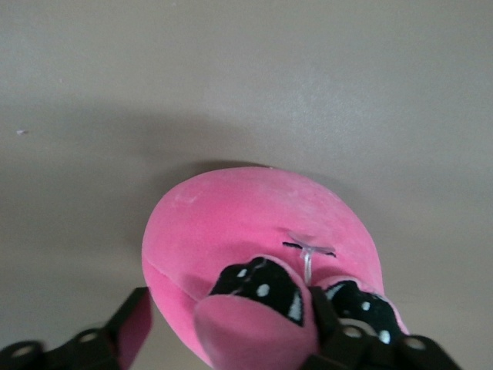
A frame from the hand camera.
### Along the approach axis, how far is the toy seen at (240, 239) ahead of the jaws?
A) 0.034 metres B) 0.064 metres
A

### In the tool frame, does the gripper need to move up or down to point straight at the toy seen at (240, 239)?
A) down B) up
B

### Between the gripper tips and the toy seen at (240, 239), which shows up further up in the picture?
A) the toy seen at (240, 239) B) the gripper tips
A

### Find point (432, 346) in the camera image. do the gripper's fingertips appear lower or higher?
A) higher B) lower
A

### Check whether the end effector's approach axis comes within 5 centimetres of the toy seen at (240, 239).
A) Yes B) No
A

